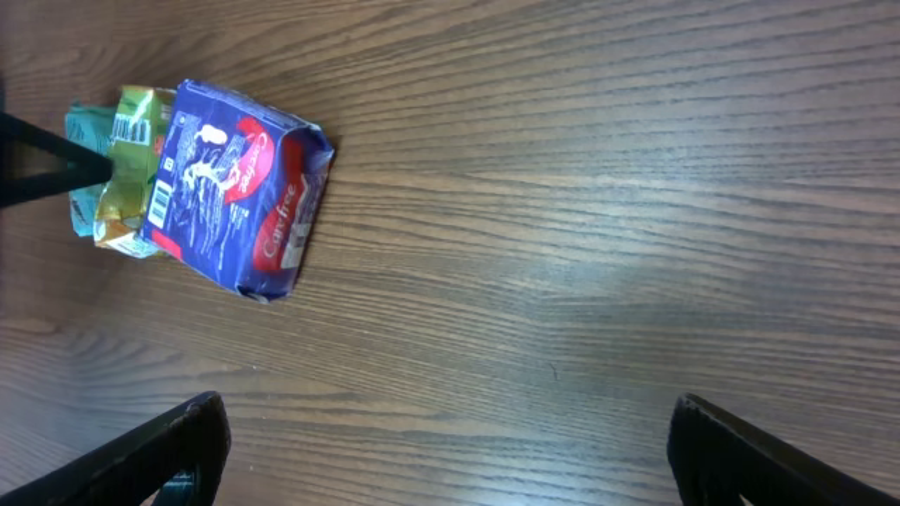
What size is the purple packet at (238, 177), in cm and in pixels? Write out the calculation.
Physical span: about 12.4 cm
Edges: (208, 276), (261, 105)
Apparent span = sqrt((261 - 208)^2 + (276 - 105)^2) = 179 px
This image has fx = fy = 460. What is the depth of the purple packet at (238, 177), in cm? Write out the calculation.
Distance = focal length * physical span / apparent span = 460 * 12.4 / 179 = 31.9 cm
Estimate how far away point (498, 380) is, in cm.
29.7
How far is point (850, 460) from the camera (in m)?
0.229
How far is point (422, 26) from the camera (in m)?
0.320
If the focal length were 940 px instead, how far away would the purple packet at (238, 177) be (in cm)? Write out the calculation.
Distance = focal length * physical span / apparent span = 940 * 12.4 / 179 = 65.1 cm
